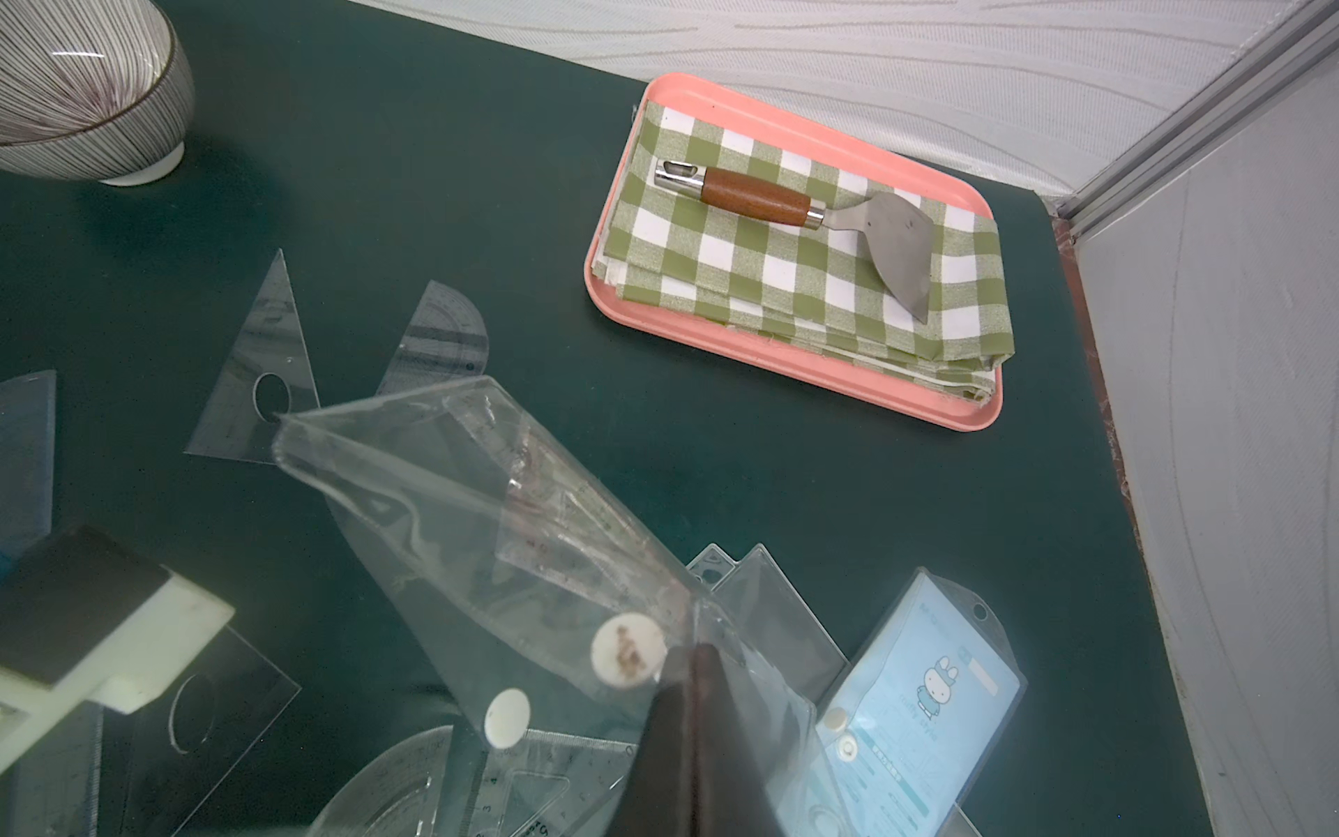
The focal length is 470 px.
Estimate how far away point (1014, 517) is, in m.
0.334
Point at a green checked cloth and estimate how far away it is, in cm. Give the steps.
Position in the image: (788, 283)
Edge pixels: (619, 193), (1011, 328)
Span in the image = √((1011 − 619)² + (328 − 193)²) = 415 px
True span ≈ 29.9 cm
Depth = focal length × true span ÷ span in the image = 470 × 29.9 ÷ 415 = 33.9 cm
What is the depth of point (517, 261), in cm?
31.4
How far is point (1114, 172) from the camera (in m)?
0.437
